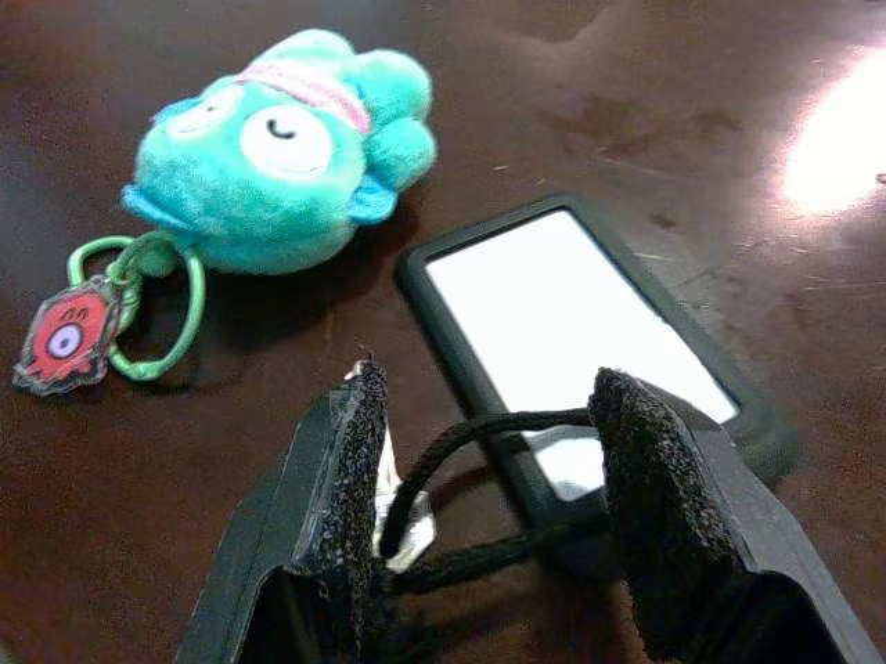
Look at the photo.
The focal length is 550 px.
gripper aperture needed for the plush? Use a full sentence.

Width-wise, the plush comes in at 62 mm.

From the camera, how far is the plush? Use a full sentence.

The scene depth at the plush is 142 mm.

